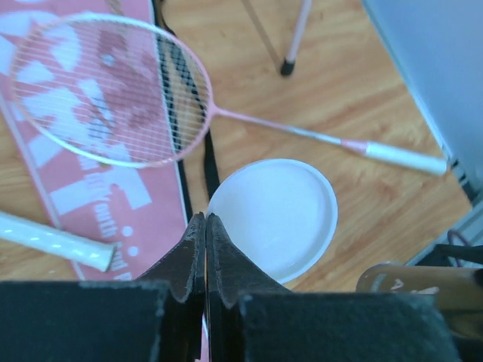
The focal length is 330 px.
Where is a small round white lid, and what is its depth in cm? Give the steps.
Position in the image: (273, 201)
Edges: (238, 169), (322, 254)
Apparent size = √((322 − 238)² + (254 − 169)²) = 120 px
Actual size ≈ 5.4 cm
Distance = focal length × actual size ÷ apparent size = 330 × 5.4 ÷ 120 = 14.9 cm
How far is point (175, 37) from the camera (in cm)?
44.5
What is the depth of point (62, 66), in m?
0.394
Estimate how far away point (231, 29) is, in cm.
49.8
